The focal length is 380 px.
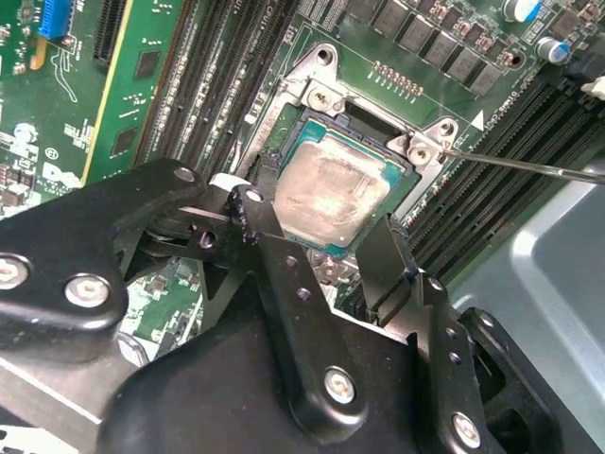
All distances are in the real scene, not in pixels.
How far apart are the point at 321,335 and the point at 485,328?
6.2 centimetres

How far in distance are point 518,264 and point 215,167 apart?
0.14 m

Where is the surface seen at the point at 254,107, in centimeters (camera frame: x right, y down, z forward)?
(-1.8, -4.5, 14.4)

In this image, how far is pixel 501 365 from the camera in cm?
9.7

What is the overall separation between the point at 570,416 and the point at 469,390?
33 millimetres

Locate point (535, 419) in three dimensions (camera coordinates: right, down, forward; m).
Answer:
(0.054, 0.045, 0.086)

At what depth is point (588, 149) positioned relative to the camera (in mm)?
152

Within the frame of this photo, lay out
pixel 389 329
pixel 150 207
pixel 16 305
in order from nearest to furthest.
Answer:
pixel 16 305 < pixel 150 207 < pixel 389 329

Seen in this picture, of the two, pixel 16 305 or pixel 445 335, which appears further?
pixel 445 335

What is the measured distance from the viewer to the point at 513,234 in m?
0.18

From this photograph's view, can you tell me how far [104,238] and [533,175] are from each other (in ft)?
0.54

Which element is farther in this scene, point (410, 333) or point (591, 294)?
point (591, 294)

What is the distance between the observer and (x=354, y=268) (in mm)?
186

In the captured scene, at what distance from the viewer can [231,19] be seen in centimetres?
12.6

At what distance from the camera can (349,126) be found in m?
0.15

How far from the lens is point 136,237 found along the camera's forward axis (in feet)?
0.27

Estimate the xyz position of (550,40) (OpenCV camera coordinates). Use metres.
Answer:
(0.086, -0.064, 0.128)

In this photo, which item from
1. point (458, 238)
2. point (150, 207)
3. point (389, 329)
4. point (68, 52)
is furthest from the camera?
point (458, 238)

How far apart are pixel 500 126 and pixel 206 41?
0.12m

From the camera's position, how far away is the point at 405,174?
15.5 centimetres

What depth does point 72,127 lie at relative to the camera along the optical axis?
15.0cm

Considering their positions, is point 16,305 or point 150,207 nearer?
point 16,305

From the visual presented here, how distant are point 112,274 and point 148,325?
6.74 inches
